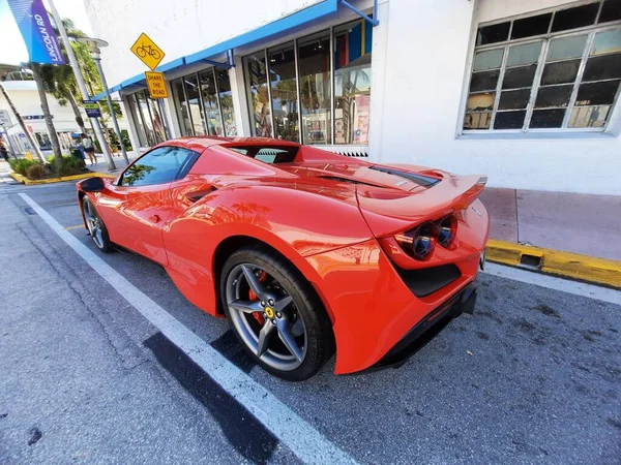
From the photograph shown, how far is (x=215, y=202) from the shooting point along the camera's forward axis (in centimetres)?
169

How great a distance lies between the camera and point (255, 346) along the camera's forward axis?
1753 mm

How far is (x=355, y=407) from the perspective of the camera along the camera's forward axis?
1492 millimetres

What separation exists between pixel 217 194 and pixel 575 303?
293 cm

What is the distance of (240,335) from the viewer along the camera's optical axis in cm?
180

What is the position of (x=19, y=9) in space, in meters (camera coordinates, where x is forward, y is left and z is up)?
(9.48, 9.91, 7.59)

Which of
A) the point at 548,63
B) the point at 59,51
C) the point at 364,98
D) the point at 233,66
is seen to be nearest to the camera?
the point at 548,63

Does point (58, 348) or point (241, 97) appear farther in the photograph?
point (241, 97)

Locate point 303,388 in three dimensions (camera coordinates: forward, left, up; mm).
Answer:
(1621, 39, -906)

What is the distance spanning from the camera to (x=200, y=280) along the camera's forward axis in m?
1.89

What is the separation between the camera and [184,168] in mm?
2176

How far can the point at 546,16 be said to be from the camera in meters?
4.38

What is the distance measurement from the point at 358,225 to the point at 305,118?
293 inches

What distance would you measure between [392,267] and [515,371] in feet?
3.99

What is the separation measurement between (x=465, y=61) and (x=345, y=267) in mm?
5330

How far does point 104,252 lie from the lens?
139 inches

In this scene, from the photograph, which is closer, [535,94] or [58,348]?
[58,348]

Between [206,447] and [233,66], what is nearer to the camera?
[206,447]

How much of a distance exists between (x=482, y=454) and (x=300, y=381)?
0.92 metres

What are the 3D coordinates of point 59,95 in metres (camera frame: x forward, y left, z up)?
(23.59, 21.25, 11.61)

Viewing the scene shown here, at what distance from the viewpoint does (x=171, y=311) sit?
7.63 ft

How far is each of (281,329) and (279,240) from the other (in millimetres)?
567

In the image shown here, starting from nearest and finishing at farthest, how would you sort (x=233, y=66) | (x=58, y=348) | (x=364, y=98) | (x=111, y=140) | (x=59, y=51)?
(x=58, y=348)
(x=364, y=98)
(x=233, y=66)
(x=59, y=51)
(x=111, y=140)
